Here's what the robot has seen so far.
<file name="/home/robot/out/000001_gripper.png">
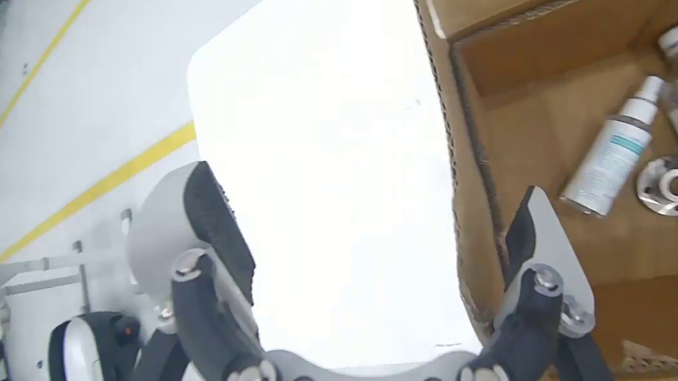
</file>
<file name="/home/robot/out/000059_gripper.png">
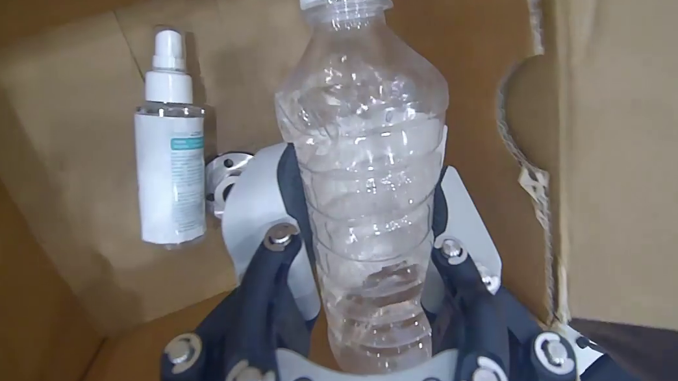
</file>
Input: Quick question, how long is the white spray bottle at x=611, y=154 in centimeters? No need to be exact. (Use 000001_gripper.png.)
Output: 14
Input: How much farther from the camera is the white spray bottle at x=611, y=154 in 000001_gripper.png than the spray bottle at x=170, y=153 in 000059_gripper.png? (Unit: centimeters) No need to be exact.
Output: 9
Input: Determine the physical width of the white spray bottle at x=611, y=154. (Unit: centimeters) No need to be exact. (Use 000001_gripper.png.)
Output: 4
